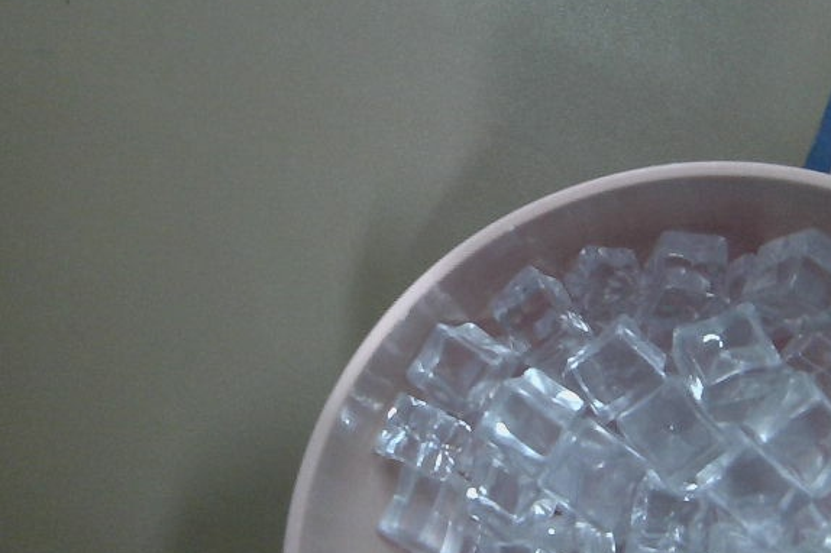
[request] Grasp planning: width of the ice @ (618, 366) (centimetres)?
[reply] roughly 2.5 cm
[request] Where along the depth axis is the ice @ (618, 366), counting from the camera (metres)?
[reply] roughly 0.201 m
